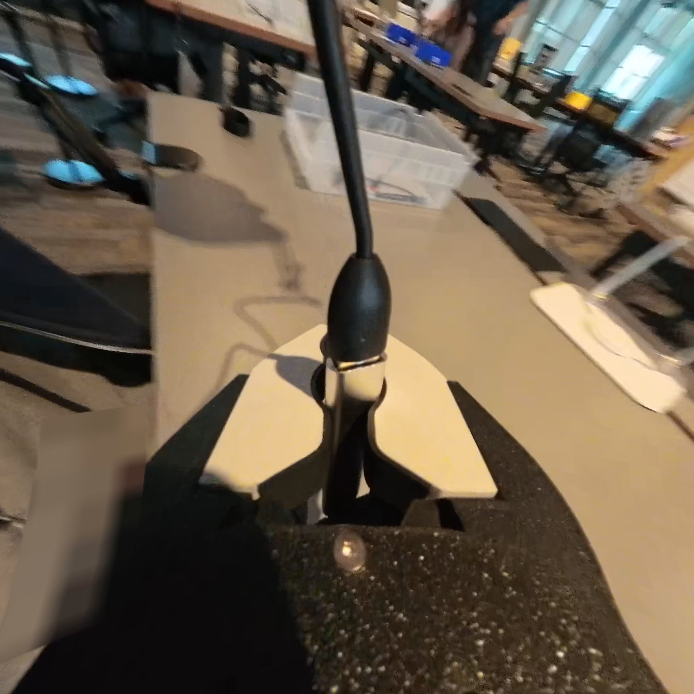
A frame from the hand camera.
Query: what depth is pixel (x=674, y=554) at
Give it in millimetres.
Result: Its depth is about 269 mm.
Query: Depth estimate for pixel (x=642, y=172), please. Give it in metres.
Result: The camera is 3.052 m from pixel (x=642, y=172).
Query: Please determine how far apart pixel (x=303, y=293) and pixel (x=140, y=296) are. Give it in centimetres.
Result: roughly 23.5 cm
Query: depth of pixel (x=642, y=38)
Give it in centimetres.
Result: It's 442.3 cm away.
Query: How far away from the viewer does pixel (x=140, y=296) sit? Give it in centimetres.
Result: Its depth is about 39.2 cm.
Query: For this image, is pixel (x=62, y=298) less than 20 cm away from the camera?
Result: No
